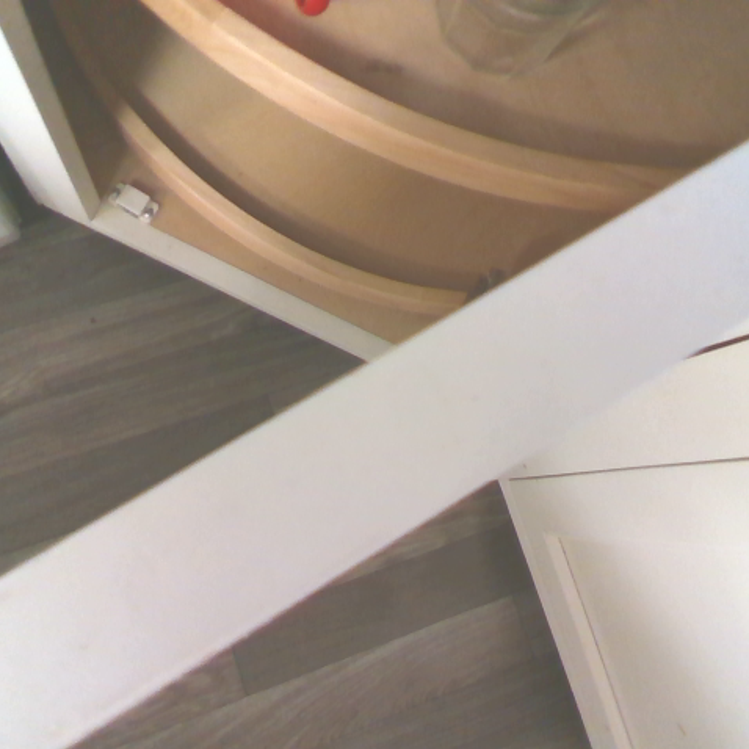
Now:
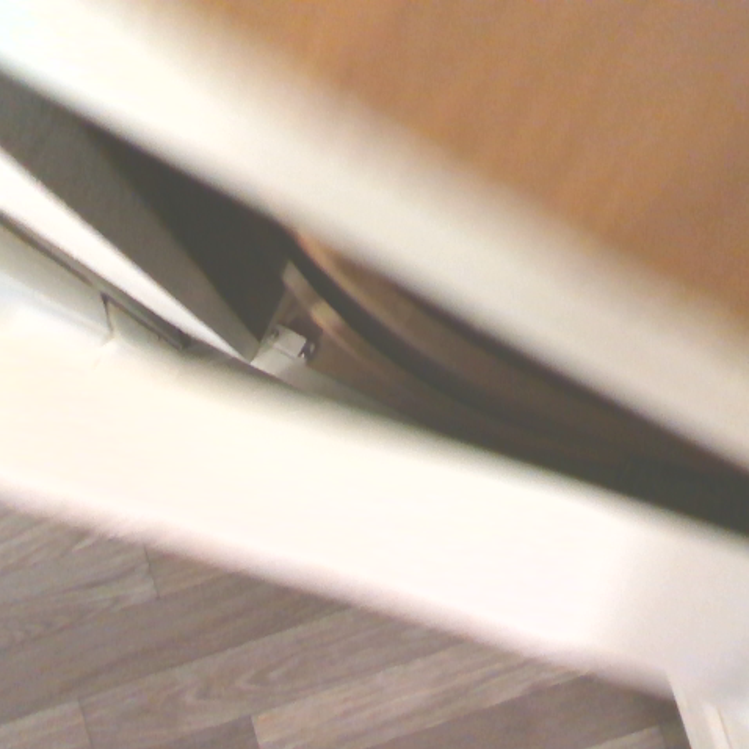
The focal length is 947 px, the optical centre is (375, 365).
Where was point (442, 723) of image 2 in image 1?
[298, 599]
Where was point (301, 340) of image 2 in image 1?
[144, 198]
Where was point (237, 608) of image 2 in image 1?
[83, 489]
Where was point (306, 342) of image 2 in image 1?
[149, 200]
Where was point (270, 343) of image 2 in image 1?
[111, 202]
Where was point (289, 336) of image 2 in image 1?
[131, 193]
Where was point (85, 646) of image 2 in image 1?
out of view
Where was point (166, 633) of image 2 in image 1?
[6, 517]
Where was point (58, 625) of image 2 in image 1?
out of view
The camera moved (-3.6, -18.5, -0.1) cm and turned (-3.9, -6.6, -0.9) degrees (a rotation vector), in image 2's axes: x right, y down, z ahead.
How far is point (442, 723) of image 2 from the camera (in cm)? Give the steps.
Same point in image 1: (298, 599)
Lens distortion: small
Without the rotation = (298, 599) rotated by (3.9, 6.6, 0.9) degrees = (405, 531)
Disparity in y = 531 - 723 = -192 px
Pixels from centre = 531 - 365 = 166 px
Depth = (focal length * move down - pixels from centre * move ahead) / disparity = (947 * (-18.5) - 166 * (-0.1)) / (-192) = (-17519.5 - (-16.6)) / (-192) = -17502.9 / (-192) = 91.2 cm
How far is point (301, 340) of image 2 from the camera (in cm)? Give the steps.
Same point in image 1: (144, 198)
Lens distortion: small
Without the rotation = (144, 198) rotated by (3.9, 6.6, 0.9) degrees = (258, 132)
Disparity in y = 132 - 340 = -208 px
Pixels from centre = 132 - 365 = -233 px
Depth = (focal length * move down - pixels from centre * move ahead) / disparity = (947 * (-18.5) - (-233) * (-0.1)) / (-208) = (-17519.5 - 23.3) / (-208) = -17542.8 / (-208) = 84.3 cm
